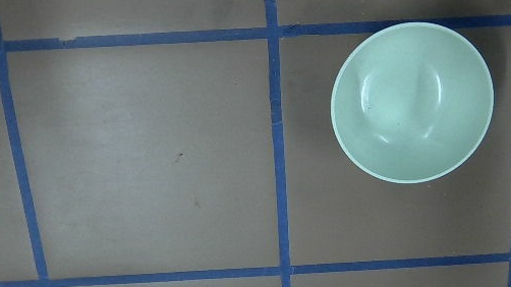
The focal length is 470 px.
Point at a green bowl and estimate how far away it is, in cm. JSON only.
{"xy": [413, 94], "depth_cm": 44.1}
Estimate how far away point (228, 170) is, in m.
0.457
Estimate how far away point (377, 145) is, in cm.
43.8
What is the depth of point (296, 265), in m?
0.484
